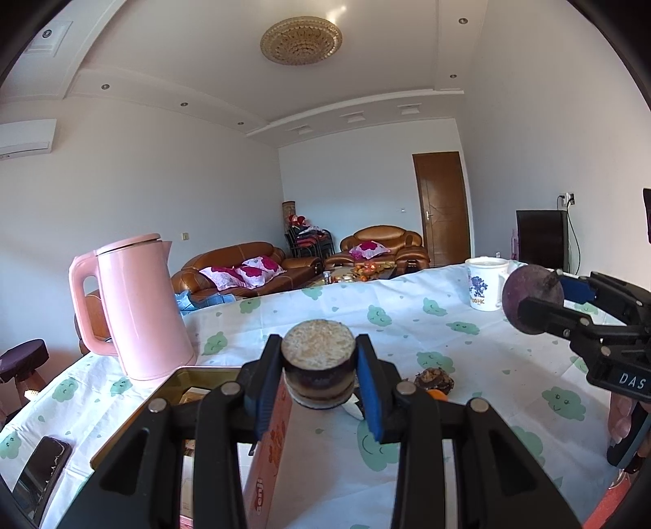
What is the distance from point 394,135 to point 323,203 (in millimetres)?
1890

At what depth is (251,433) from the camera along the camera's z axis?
64 millimetres

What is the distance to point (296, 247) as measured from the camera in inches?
169.40

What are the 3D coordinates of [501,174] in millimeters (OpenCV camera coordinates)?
(2295, -1303, 2305)

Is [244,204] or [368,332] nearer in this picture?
[368,332]

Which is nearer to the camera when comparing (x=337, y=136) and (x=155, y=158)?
(x=155, y=158)

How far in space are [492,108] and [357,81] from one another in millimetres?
1823

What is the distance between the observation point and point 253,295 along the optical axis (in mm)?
2318

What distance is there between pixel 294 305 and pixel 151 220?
2576 millimetres

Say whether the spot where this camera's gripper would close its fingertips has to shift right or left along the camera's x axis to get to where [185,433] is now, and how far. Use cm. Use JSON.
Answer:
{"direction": "left", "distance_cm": 4.3}

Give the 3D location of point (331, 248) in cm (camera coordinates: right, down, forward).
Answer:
(23.1, -53.3, 448.3)

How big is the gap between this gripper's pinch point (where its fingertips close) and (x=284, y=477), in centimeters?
13.8

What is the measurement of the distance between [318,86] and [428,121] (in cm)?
222.1

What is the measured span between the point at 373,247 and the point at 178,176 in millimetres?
2859

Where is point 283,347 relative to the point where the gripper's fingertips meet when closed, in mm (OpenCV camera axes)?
(-16, -4, -23)

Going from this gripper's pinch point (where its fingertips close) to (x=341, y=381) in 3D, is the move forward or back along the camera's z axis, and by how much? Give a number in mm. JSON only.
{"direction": "back", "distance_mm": 27}

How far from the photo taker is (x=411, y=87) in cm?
265.0

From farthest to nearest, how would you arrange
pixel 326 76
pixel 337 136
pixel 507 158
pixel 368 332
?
1. pixel 337 136
2. pixel 326 76
3. pixel 507 158
4. pixel 368 332

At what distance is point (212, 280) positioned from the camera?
2396 millimetres

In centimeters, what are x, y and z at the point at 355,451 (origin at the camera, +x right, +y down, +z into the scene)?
(3.3, 15.3, 18.1)

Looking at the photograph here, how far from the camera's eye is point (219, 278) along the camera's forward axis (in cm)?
238.1

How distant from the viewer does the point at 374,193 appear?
13.806ft

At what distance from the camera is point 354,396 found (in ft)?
0.705

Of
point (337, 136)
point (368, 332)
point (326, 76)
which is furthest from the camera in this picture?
point (337, 136)

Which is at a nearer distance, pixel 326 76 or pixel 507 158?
pixel 507 158

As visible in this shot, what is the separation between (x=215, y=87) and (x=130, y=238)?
3098 mm

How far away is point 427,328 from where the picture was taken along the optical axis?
39.4cm
